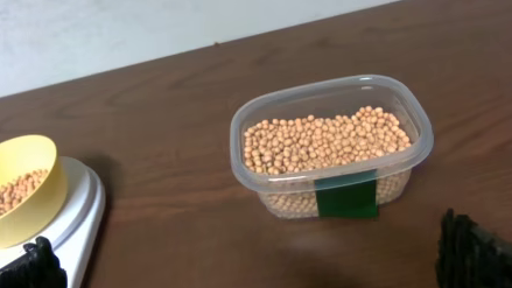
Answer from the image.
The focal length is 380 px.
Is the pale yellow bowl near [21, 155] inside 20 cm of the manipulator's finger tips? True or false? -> false
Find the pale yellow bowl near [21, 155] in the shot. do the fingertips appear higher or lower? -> lower
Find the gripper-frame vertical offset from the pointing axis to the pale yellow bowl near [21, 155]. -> down: 11.7 cm
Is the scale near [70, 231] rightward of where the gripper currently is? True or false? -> false
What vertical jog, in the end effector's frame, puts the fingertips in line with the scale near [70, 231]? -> down: 16.1 cm
